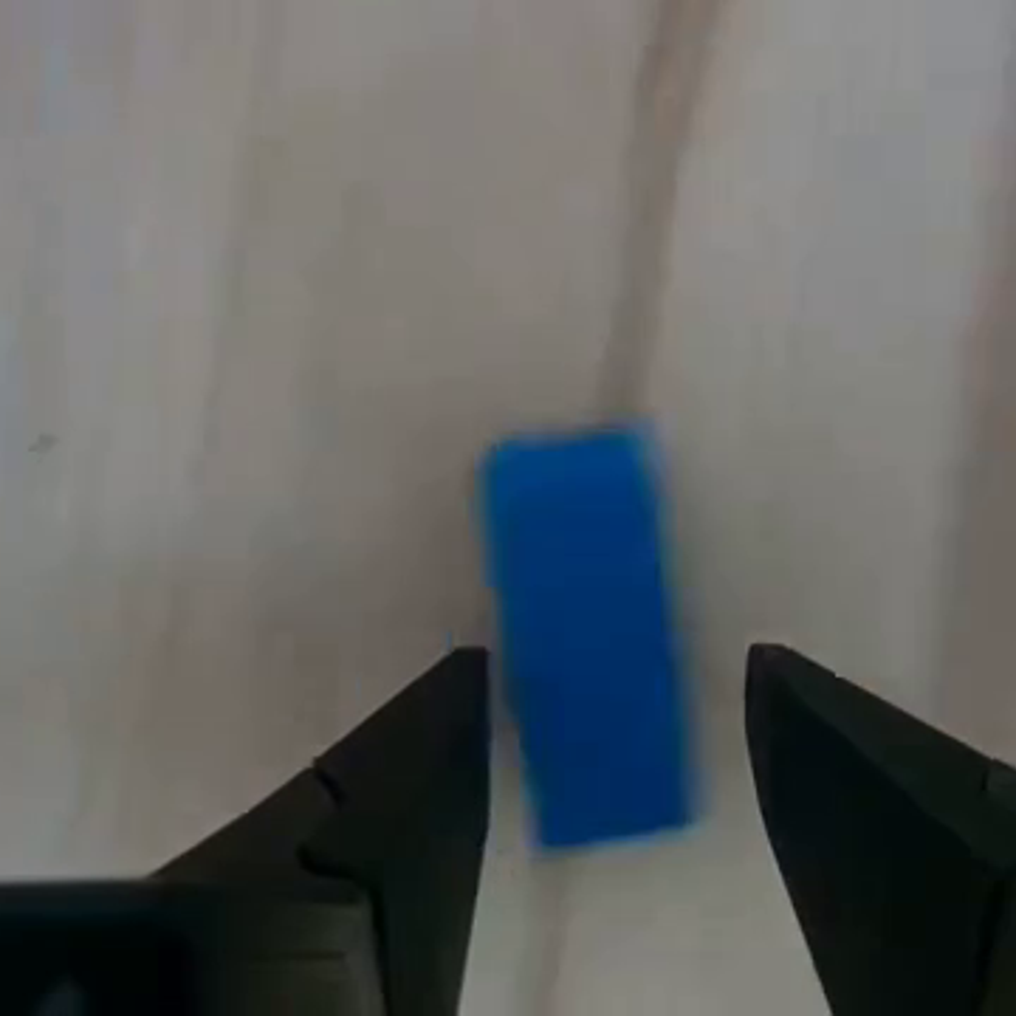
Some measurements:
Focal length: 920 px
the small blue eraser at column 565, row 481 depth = 10.9cm
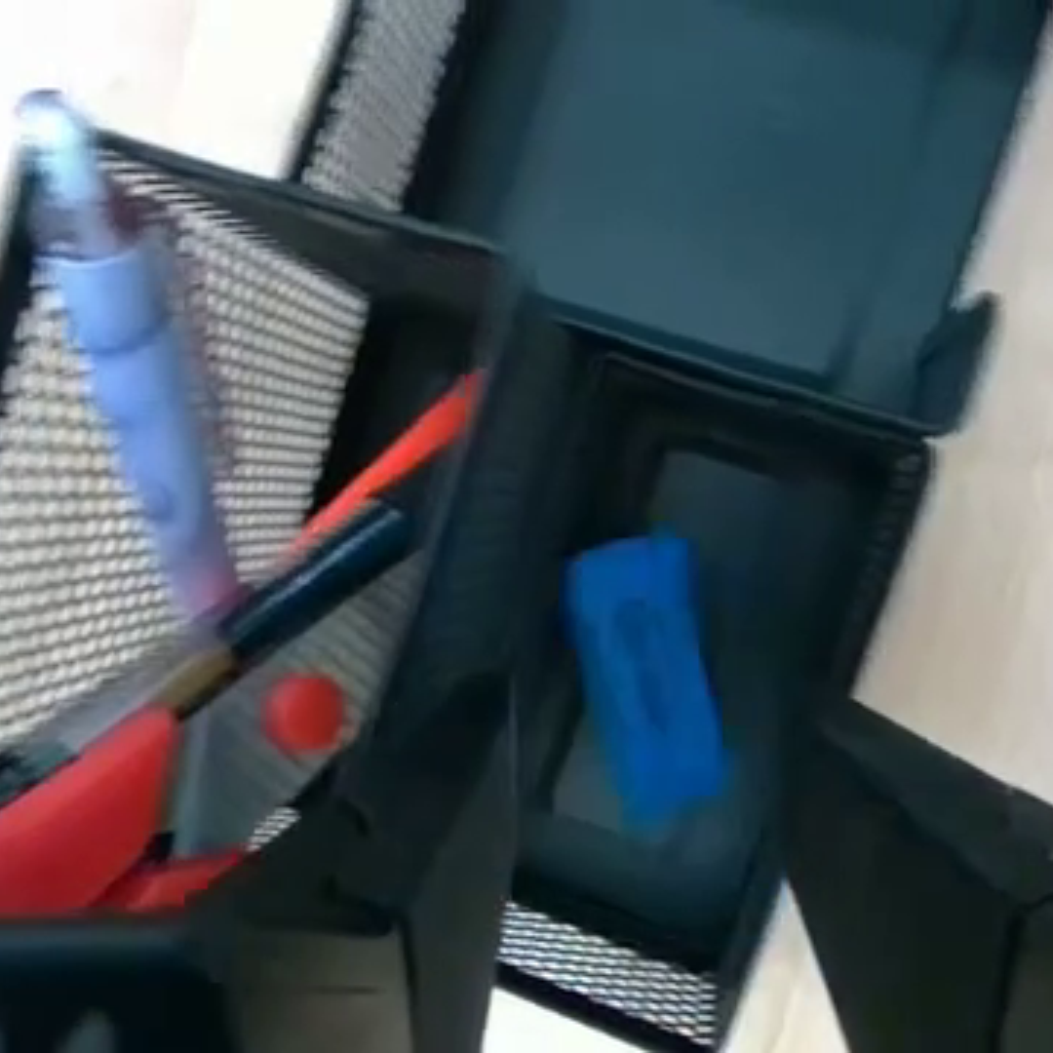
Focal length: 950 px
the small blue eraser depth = 17.5cm
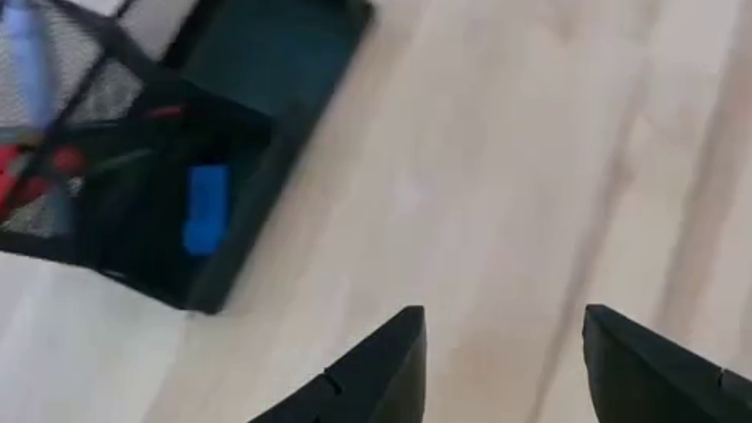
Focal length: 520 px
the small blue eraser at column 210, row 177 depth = 29.1cm
